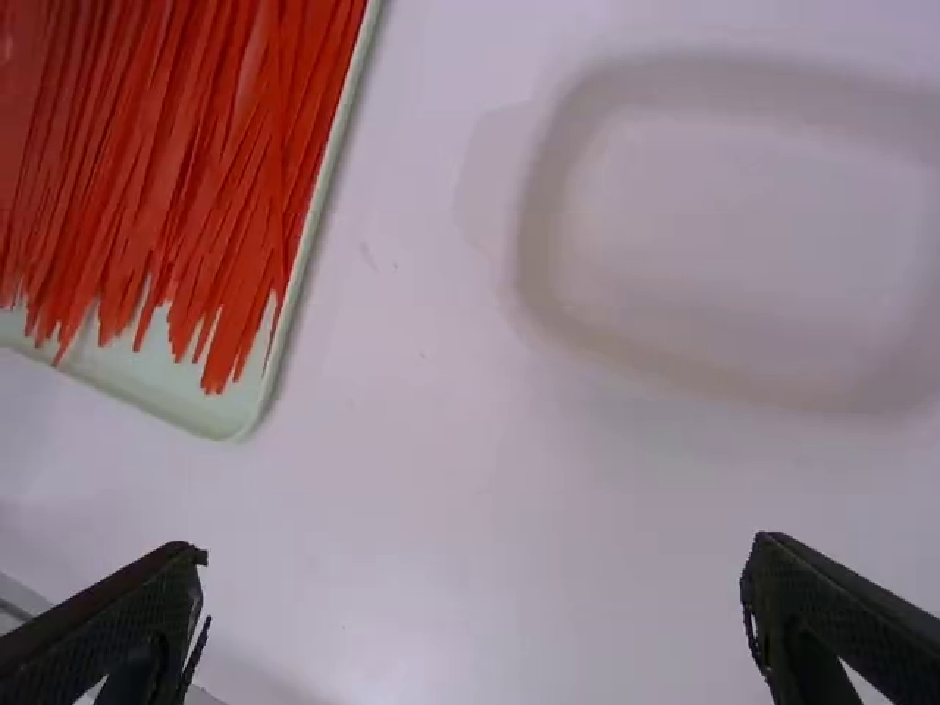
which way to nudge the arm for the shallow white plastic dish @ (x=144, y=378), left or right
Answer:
left
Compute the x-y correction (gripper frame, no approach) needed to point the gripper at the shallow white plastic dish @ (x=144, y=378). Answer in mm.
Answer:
It's 201 mm to the left and 90 mm down in the gripper's frame.
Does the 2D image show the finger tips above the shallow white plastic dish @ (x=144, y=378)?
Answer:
No.
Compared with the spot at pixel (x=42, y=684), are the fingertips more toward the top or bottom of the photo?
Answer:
The fingertips are closer to the top edge than the spot at pixel (x=42, y=684).
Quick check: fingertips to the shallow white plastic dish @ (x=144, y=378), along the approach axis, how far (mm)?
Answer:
Something like 238 mm.
